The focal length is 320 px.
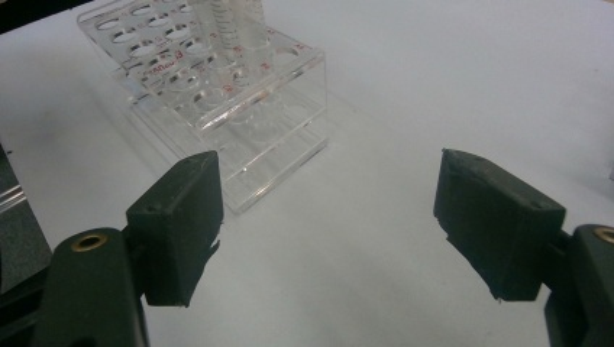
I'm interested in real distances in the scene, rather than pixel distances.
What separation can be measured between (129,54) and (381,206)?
176 mm

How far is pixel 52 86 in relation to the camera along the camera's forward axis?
284 mm

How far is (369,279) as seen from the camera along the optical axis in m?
0.163

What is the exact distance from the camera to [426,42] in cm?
29.0

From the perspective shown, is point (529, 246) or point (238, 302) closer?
point (529, 246)

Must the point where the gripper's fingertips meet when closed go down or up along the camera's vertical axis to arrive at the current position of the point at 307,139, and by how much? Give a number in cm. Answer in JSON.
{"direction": "up", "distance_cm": 3.1}

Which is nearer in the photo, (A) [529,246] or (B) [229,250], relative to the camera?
(A) [529,246]

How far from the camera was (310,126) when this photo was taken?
23.3 centimetres

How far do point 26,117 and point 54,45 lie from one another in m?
0.117

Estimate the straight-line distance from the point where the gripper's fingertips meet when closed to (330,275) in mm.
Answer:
72

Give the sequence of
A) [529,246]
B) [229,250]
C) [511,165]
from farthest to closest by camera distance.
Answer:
[511,165] > [229,250] > [529,246]

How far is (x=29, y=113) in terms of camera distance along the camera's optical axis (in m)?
0.263

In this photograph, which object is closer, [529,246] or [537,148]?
[529,246]

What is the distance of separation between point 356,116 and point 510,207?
17.5 centimetres

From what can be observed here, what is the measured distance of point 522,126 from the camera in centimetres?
22.0

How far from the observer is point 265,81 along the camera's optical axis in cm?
15.2

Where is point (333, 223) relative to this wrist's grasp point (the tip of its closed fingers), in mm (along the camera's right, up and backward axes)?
(7, -23, -72)

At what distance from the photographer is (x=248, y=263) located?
0.173 meters

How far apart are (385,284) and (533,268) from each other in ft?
0.322

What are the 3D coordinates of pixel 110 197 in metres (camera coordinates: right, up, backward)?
(-0.129, -0.016, -0.206)

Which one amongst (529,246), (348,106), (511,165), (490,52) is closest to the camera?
(529,246)

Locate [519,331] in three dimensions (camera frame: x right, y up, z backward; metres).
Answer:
(0.098, -0.073, -0.144)

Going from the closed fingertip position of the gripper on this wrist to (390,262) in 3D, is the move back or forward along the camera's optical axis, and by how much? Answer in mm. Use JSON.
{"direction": "forward", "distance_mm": 56}

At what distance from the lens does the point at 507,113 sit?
229 millimetres

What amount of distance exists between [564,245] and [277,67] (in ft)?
0.453

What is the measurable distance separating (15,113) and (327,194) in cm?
27.5

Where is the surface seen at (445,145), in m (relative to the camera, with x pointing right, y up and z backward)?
(0.095, 0.019, -0.215)
